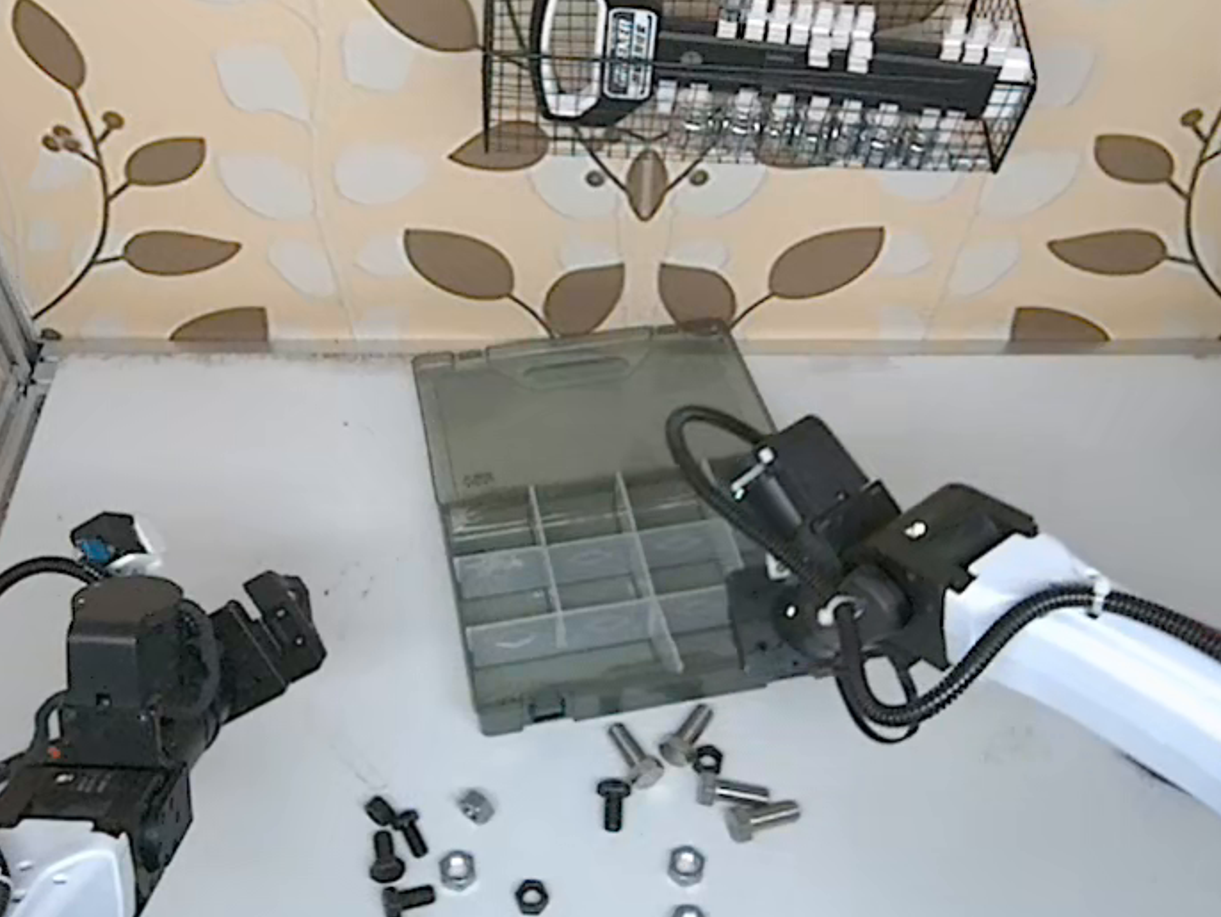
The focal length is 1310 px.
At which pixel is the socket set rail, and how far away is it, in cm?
(752, 79), 85.8 cm
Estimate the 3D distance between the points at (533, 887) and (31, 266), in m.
0.733
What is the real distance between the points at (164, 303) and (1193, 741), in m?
0.990
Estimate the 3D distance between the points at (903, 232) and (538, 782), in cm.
58.6
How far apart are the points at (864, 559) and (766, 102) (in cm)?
38.7
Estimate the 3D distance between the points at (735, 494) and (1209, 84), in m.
0.628
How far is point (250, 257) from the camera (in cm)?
118.6
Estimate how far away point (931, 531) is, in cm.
63.0
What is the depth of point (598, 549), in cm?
104.7
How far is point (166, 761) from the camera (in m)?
0.669
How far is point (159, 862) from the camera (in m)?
0.634
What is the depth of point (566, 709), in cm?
96.6
